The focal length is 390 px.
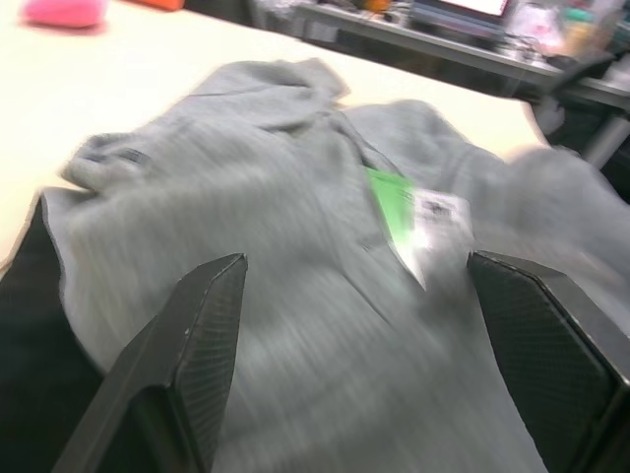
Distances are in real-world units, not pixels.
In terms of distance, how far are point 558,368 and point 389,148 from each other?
0.23 meters

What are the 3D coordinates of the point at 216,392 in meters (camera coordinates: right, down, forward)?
(-0.018, 0.029, 0.071)

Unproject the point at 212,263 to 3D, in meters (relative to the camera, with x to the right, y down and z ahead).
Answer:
(-0.024, 0.006, 0.089)

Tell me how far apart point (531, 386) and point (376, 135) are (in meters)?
0.25

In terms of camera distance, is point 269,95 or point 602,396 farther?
point 269,95

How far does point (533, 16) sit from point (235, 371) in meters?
1.25

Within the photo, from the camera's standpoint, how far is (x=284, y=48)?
1.809 ft

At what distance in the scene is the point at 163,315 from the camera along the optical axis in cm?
6.9

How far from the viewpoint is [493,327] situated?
8.9 centimetres

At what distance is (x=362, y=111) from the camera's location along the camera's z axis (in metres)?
0.33

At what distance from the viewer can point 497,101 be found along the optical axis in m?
0.58

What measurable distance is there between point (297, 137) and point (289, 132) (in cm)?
1.1

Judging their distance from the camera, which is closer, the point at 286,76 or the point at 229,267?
the point at 229,267

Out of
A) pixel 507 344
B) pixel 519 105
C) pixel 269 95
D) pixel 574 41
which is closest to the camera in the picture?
pixel 507 344

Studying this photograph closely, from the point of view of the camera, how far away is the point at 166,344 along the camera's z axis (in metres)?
0.06

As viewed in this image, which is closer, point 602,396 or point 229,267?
point 602,396

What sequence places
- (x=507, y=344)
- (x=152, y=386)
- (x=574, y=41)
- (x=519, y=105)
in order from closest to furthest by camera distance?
(x=152, y=386) → (x=507, y=344) → (x=519, y=105) → (x=574, y=41)

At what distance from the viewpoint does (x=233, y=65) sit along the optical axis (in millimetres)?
365

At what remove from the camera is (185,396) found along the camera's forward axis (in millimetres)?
58

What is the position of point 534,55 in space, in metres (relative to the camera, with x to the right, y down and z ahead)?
(0.576, -0.481, 1.008)

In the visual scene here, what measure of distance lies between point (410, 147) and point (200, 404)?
263mm

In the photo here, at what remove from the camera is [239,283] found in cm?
9.3
